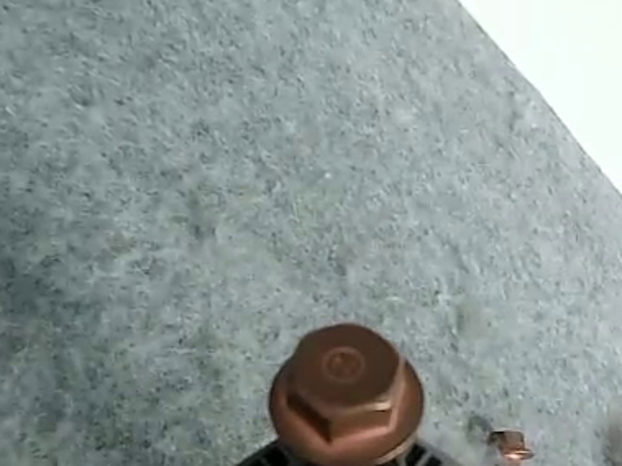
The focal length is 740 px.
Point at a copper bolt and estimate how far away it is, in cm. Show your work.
Location: (345, 396)
Edges: (307, 460), (390, 343)
Size in the image = √((390 − 307)² + (460 − 343)²) = 143 px
Actual size ≈ 2.1 cm
Distance = focal length × actual size / size in the image = 740 × 2.1 / 143 = 10.9 cm
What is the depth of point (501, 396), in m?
0.303
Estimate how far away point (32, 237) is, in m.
0.186
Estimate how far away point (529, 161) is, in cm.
38.8
